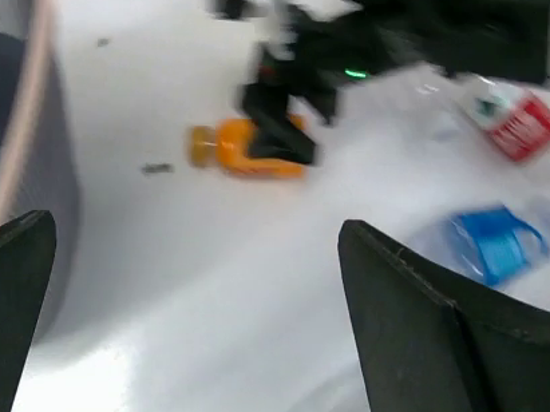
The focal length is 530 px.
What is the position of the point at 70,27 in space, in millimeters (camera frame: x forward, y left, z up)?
(564, 233, 203)

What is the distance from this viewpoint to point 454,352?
0.274 ft

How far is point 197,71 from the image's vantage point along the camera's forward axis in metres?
0.580

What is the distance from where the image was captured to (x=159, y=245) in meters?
0.511

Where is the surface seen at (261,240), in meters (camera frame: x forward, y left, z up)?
(0.534, 0.015, -0.034)

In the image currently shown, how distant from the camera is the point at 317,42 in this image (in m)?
0.397

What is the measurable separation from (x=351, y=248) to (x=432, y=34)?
234mm

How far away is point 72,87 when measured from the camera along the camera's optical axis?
542mm

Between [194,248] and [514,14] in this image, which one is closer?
[514,14]

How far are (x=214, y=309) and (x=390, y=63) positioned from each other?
0.272m

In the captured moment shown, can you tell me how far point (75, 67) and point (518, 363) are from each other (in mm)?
569

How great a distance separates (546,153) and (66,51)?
1.843ft

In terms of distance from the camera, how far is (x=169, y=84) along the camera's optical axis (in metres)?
0.567

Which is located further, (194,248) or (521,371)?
(194,248)

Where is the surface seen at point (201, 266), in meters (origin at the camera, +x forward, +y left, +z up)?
(0.513, 0.072, -0.059)

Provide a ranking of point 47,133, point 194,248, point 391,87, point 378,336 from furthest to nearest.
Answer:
point 391,87 → point 194,248 → point 47,133 → point 378,336

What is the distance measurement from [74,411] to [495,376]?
1.493 feet

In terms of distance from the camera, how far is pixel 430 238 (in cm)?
57.4

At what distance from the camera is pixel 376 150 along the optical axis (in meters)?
0.595

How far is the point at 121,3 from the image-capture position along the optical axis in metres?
0.588

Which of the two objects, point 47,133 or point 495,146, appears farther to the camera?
point 495,146

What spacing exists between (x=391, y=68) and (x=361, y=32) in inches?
1.37

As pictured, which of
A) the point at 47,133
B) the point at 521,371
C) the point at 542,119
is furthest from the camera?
the point at 542,119
